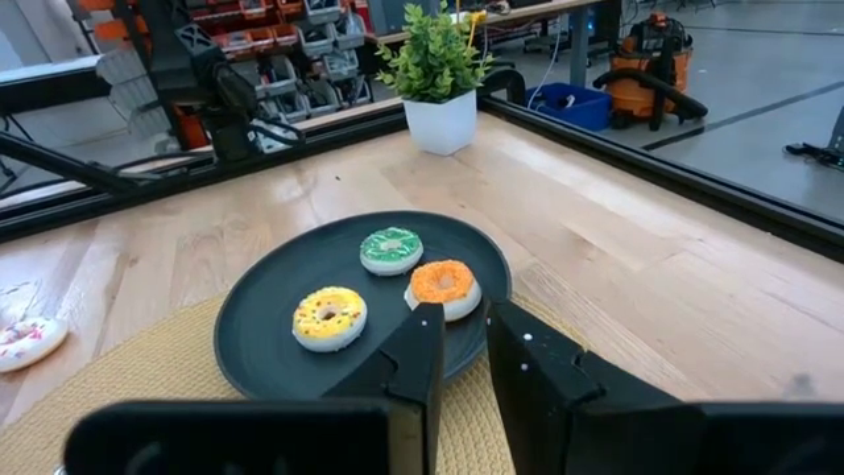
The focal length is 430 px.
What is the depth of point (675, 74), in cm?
239.6
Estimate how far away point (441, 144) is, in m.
0.520
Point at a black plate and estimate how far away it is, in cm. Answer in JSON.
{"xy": [271, 368], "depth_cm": 25.8}
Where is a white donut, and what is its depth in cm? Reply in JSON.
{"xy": [30, 337], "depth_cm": 30.9}
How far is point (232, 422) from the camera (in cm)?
3.5
